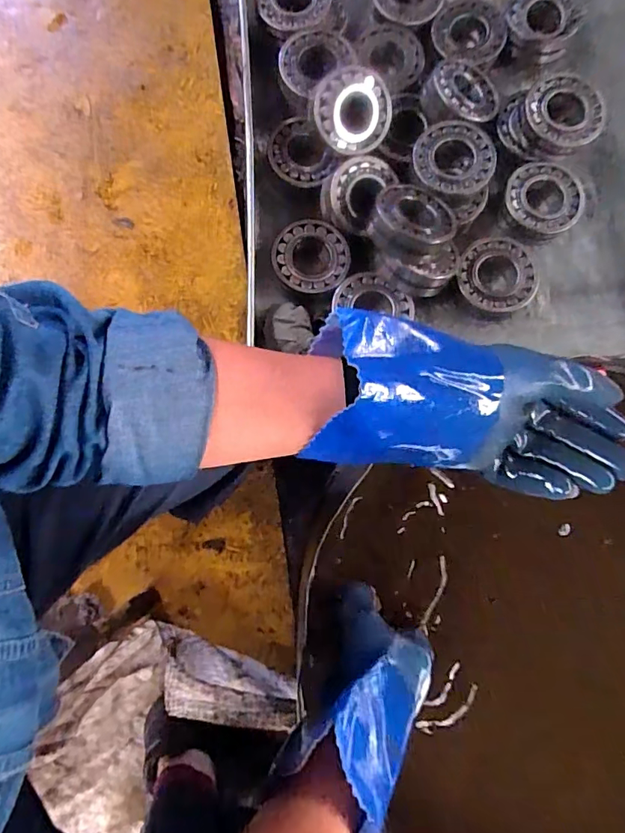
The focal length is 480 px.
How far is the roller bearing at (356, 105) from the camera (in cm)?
72.2
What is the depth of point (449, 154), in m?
0.694
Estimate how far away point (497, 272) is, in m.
0.691
